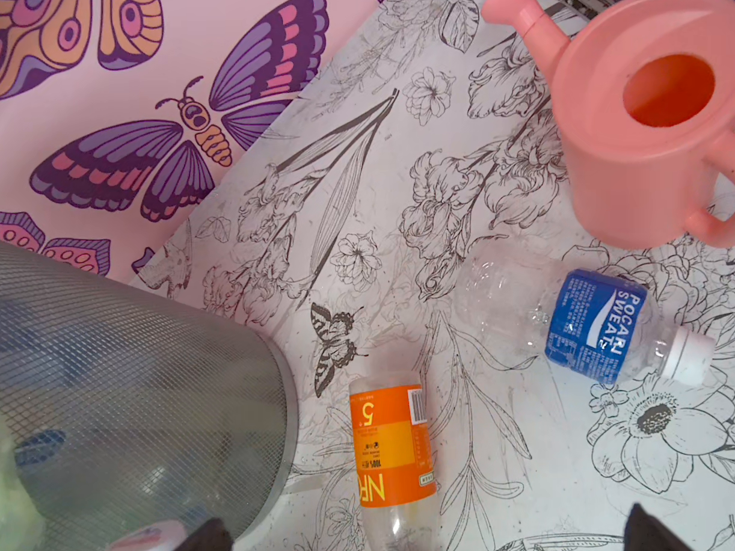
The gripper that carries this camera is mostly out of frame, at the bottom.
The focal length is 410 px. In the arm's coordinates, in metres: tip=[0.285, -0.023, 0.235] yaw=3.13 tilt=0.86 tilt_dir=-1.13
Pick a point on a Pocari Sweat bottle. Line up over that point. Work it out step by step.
Pocari Sweat bottle: pixel (592, 320)
Where the gripper would land: (574, 477)
Offset right in the image ≈ 0.027 m
Offset up in the image ≈ 0.089 m
Image right, in the arm's axes = (cos(yaw), sin(yaw)) = (cos(3.13), sin(3.13)) = (-1.000, 0.012)
Image up, in the arm's axes = (-sin(yaw), cos(yaw)) = (-0.012, -1.000)
Move = offset right × image right + offset up × image up = 0.027 × (-1.000, 0.012) + 0.089 × (-0.012, -1.000) = (-0.028, -0.089) m
Target = tip + move = (0.285, -0.023) + (-0.028, -0.089) = (0.257, -0.112) m
Distance to move = √((-0.028)² + (-0.089)²) = 0.093 m
Lined up before the move (within 0.02 m)? 0.093 ≥ 0.02, so no
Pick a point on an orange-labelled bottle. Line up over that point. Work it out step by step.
Orange-labelled bottle: pixel (394, 458)
Where the gripper would land: (574, 477)
Offset right in the image ≈ -0.113 m
Offset up in the image ≈ 0.011 m
Image right, in the arm's axes = (cos(yaw), sin(yaw)) = (cos(3.13), sin(3.13)) = (-1.000, 0.012)
Image up, in the arm's axes = (-sin(yaw), cos(yaw)) = (-0.012, -1.000)
Move = offset right × image right + offset up × image up = -0.113 × (-1.000, 0.012) + 0.011 × (-0.012, -1.000) = (0.113, -0.012) m
Target = tip + move = (0.285, -0.023) + (0.113, -0.012) = (0.398, -0.035) m
Distance to move = √(0.113² + (-0.012)²) = 0.114 m
Lined up before the move (within 0.02 m)? 0.114 ≥ 0.02, so no
